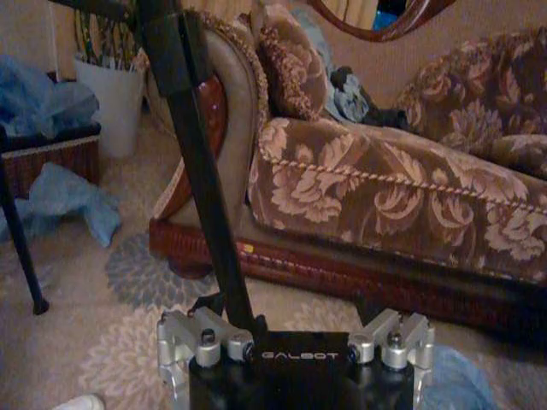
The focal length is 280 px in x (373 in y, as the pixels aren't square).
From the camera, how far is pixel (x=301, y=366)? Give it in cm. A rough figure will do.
About 13 centimetres from the camera.
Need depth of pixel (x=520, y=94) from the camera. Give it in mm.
Somewhere near 1311 millimetres.
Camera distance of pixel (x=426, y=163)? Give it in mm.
I'd say 778 millimetres.
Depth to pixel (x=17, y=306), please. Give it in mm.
Roughly 741 millimetres from the viewpoint.
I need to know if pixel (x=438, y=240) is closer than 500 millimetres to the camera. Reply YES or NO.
NO
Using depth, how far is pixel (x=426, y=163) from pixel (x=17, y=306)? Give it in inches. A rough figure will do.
It's about 45 inches.
